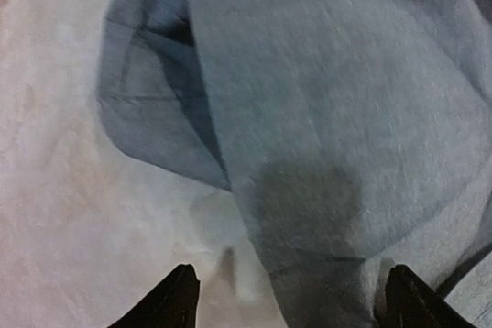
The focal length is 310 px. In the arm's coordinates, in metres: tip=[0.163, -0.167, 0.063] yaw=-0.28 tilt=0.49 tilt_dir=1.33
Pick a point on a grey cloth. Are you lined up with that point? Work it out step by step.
Grey cloth: pixel (377, 79)
Going straight down, the gripper lands at: (292, 266)
Error right in the image ≈ 0.031 m
Error up in the image ≈ 0.069 m
Image right, in the arm's axes = (cos(yaw), sin(yaw)) = (cos(-0.28), sin(-0.28)) = (0.961, -0.276)
Image up, in the arm's axes = (-sin(yaw), cos(yaw)) = (0.276, 0.961)
Move = error right × image right + error up × image up = 0.031 × (0.961, -0.276) + 0.069 × (0.276, 0.961) = (0.049, 0.058) m
Goal = tip + move = (0.163, -0.167) + (0.049, 0.058) = (0.212, -0.109) m
Length of the move = √(0.049² + 0.058²) = 0.076 m
Lined up (within 0.02 m)? 0.076 ≥ 0.02, so no
